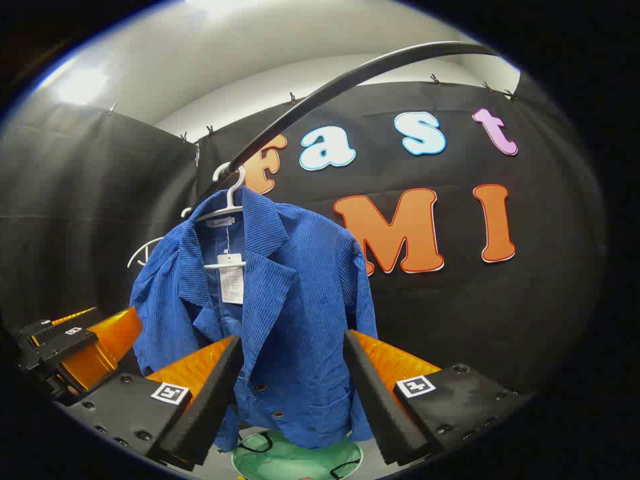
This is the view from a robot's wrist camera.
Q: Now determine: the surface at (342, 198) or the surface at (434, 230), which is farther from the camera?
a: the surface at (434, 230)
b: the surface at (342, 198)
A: b
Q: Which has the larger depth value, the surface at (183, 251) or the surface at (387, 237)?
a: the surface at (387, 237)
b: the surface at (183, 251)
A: a
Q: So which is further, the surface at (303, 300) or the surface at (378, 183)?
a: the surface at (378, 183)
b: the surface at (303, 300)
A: a
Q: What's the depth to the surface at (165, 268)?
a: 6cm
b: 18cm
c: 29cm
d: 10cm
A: c
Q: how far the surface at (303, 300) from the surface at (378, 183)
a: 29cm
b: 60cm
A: b
